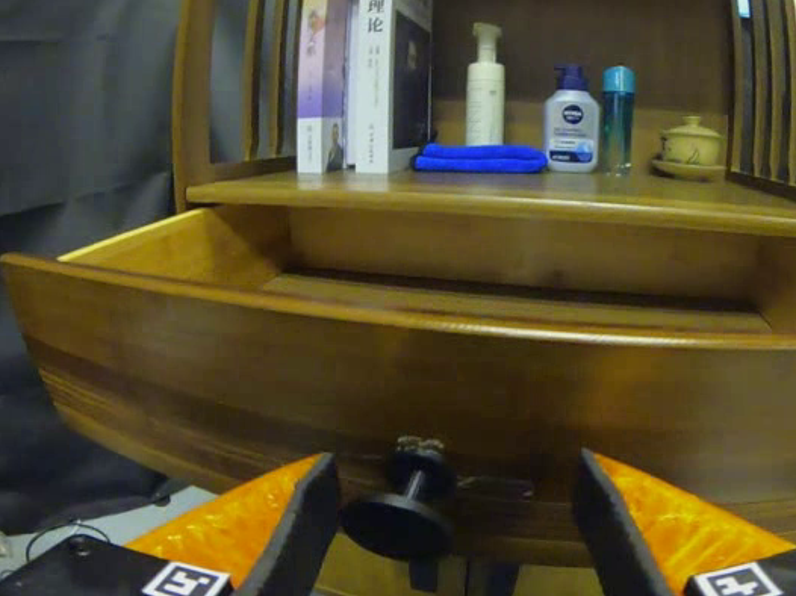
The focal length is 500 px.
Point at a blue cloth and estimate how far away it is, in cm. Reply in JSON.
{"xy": [439, 159], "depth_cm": 49.8}
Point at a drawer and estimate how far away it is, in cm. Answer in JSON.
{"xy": [258, 336], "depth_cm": 16.1}
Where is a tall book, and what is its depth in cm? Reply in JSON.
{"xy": [392, 11], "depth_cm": 42.6}
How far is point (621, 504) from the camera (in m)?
0.11
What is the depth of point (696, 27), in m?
0.54
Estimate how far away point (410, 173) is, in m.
0.48
